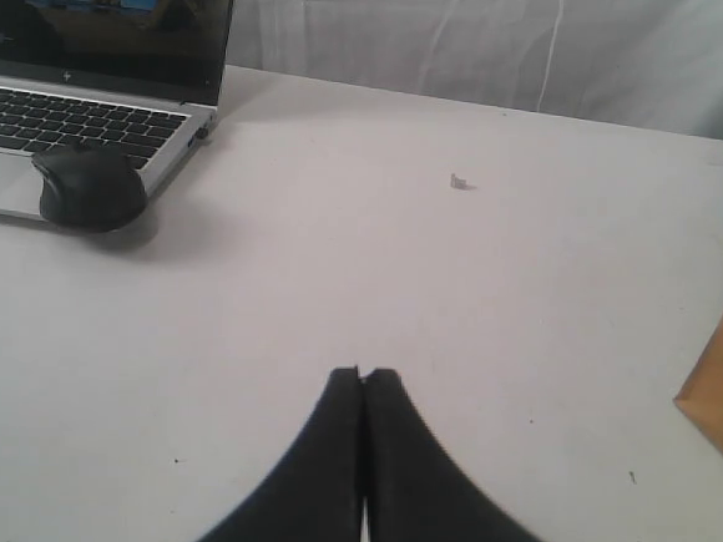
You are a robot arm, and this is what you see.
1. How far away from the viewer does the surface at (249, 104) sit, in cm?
That's 61.8 cm.
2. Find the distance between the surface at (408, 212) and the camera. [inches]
19.3 in from the camera.
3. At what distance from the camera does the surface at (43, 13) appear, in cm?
About 55.8 cm from the camera.
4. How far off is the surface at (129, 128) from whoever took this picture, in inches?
The camera is 20.5 in from the surface at (129, 128).
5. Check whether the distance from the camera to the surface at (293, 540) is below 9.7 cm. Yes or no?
Yes.
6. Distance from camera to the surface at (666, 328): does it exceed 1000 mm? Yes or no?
No.
